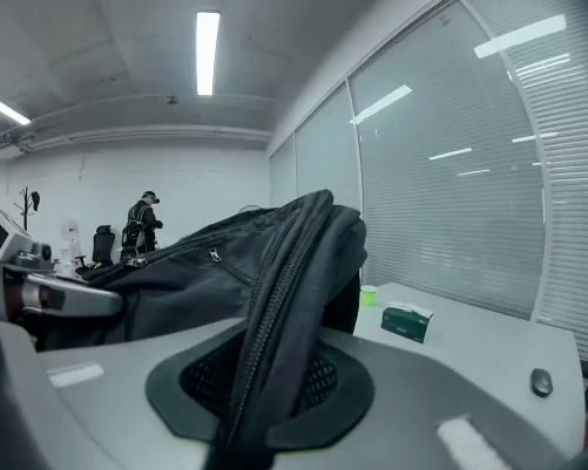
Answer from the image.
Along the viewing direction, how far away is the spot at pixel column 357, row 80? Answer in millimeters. 1142mm
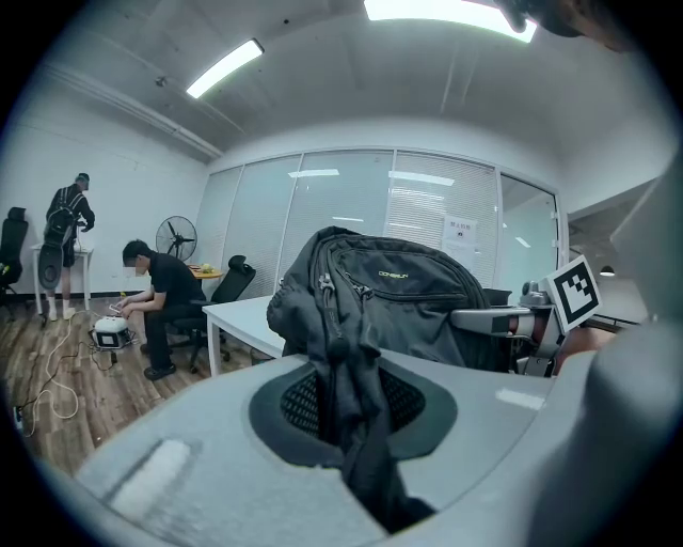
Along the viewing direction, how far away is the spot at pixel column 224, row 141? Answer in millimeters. 2115mm
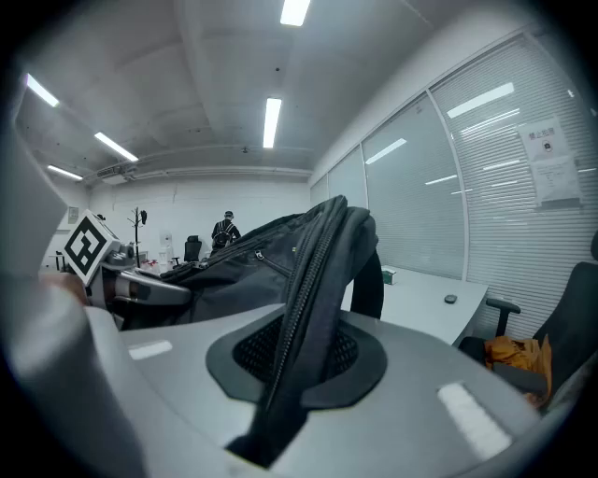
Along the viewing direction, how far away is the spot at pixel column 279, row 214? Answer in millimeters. 3602mm
